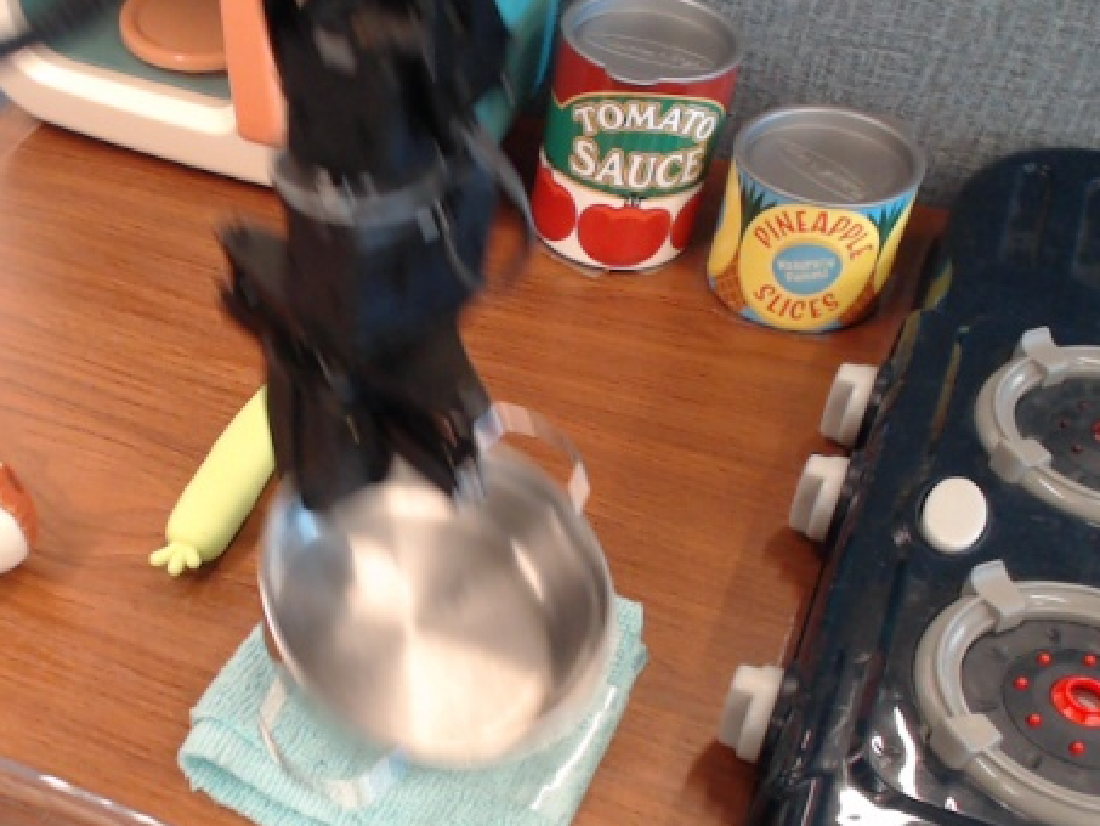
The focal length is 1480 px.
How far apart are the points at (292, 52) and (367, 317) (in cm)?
6.7
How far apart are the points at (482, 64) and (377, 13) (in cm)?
2.6
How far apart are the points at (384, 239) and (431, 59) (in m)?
0.050
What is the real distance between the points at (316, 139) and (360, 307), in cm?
4.2
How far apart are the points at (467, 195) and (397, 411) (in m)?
0.057
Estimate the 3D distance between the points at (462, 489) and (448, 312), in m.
0.047
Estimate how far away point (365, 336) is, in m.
0.363
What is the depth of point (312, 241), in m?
0.354
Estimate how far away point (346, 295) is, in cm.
35.3
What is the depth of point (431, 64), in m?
0.308
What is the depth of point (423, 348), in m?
0.367
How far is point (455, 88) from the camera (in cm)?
32.1
